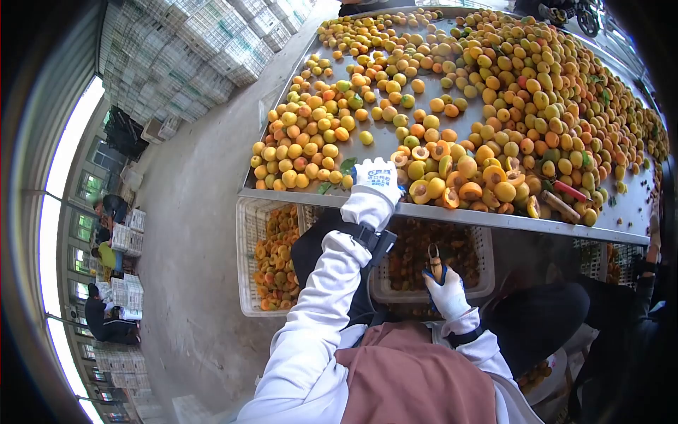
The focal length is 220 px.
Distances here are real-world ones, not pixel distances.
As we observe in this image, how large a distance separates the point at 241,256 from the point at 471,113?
0.977 m

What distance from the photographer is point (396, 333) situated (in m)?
0.401

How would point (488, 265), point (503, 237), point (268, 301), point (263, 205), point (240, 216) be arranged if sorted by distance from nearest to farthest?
1. point (488, 265)
2. point (503, 237)
3. point (268, 301)
4. point (240, 216)
5. point (263, 205)

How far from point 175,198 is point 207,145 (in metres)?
0.663

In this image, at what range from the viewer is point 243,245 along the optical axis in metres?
0.847

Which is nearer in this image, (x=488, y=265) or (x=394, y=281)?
(x=488, y=265)

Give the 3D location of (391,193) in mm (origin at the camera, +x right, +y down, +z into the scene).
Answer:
(81, -34, 393)

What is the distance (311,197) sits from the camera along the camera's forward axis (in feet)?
1.726

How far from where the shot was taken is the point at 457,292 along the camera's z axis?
363mm

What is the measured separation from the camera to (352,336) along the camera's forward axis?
0.434m

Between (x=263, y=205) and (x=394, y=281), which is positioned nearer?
(x=394, y=281)

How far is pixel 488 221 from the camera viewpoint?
356 mm

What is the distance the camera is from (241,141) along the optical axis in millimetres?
1469

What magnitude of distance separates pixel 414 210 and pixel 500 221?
0.184 m

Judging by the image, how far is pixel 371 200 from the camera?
363 mm

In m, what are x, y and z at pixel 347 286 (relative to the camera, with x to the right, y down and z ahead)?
(0.001, 0.125, 0.350)

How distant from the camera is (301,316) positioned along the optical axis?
0.980ft

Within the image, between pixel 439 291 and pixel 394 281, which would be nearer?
pixel 439 291

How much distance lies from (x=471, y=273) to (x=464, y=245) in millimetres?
107

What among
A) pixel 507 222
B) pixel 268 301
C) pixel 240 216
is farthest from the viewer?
pixel 240 216

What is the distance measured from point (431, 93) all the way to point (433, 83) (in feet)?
0.138

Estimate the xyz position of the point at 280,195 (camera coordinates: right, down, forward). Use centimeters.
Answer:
(-18.1, -4.3, 57.0)

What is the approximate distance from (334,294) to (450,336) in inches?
10.26
